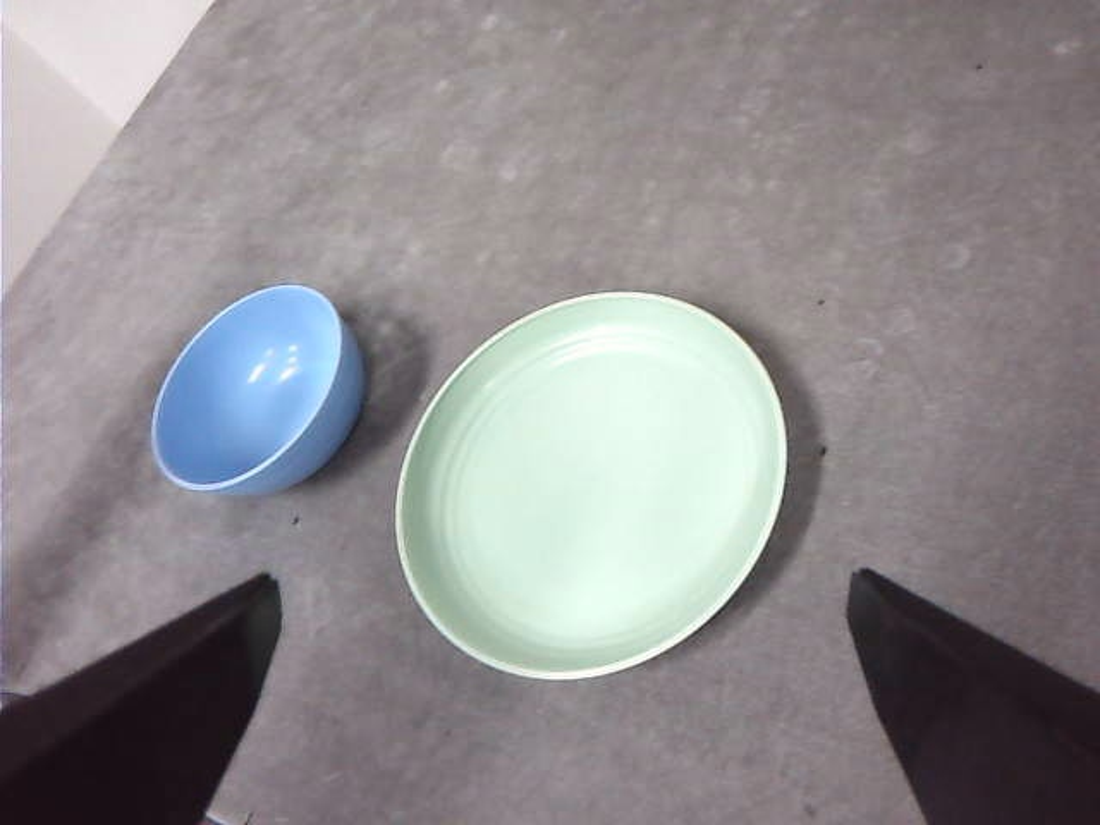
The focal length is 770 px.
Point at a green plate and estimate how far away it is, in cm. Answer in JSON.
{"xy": [590, 490], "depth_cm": 38.7}
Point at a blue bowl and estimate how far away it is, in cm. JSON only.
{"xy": [262, 396], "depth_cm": 51.6}
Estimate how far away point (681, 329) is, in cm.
39.3
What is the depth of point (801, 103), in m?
0.457
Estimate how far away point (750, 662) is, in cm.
32.6
